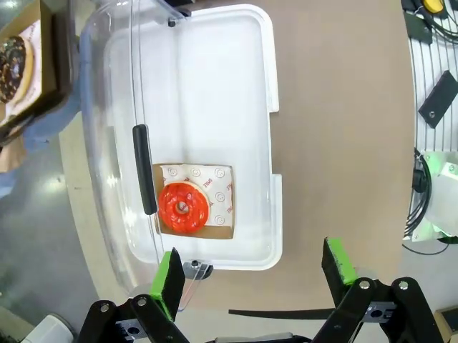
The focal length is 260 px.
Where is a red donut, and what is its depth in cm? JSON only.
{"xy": [183, 204], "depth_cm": 43.5}
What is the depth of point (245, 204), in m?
0.445
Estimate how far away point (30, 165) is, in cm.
162.4
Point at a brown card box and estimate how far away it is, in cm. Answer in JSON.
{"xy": [215, 232], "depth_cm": 44.9}
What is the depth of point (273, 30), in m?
0.352
